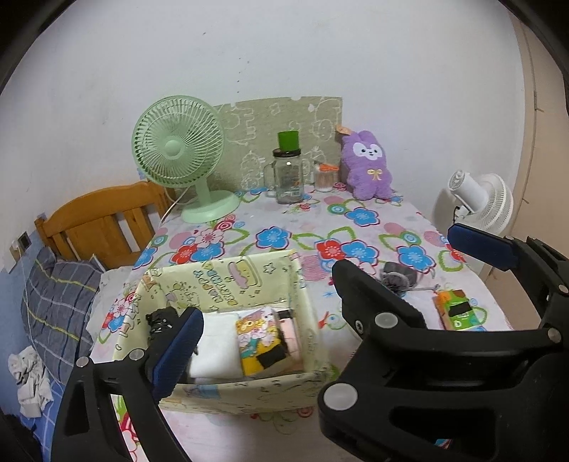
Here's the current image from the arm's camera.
Q: For this image, determine the depth of pixel (x=251, y=200).
A: 60.8 centimetres
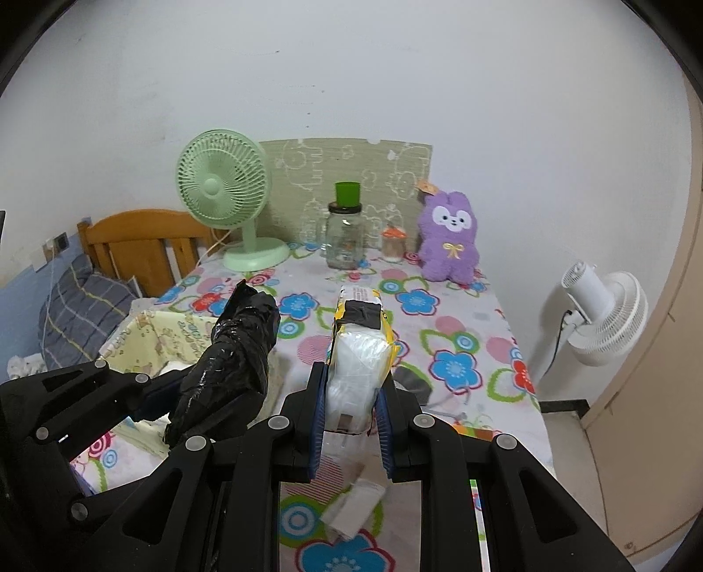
Q: For this image, determine the depth of pixel (x=293, y=104).
A: 52.4 centimetres
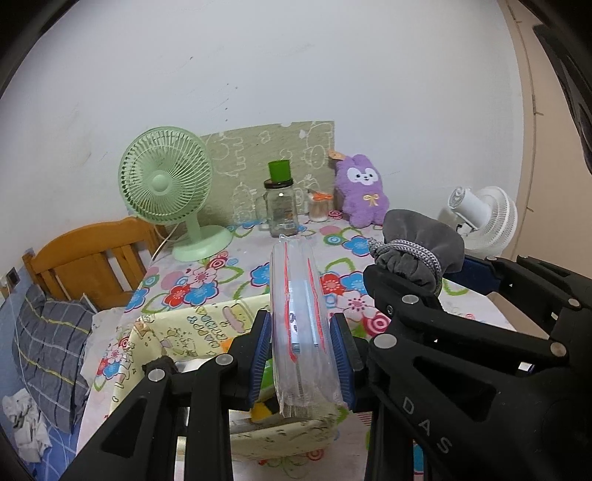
Q: For this image, determine the depth of pixel (x=278, y=163).
A: 48.9 centimetres
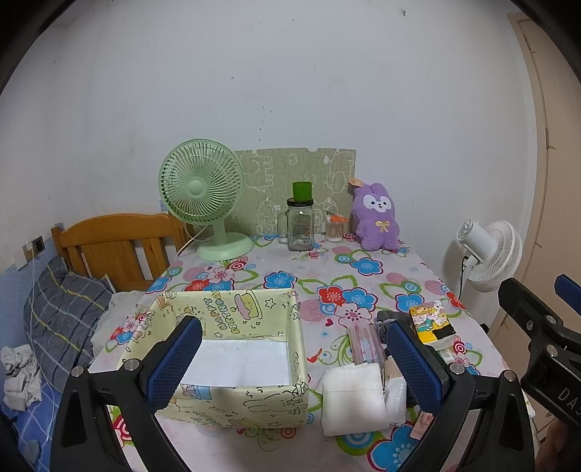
Q: For this image, determine the depth of pixel (x=371, y=67).
A: 54.9 centimetres
